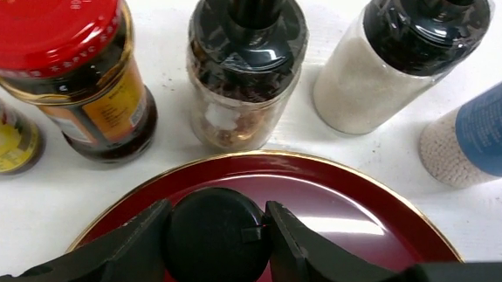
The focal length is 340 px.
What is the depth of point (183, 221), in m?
0.125
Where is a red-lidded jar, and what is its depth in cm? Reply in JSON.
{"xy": [45, 25], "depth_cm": 12.0}
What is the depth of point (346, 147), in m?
0.265
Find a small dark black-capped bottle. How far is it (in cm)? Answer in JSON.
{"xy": [425, 19], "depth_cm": 16.3}
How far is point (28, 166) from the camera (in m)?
0.235
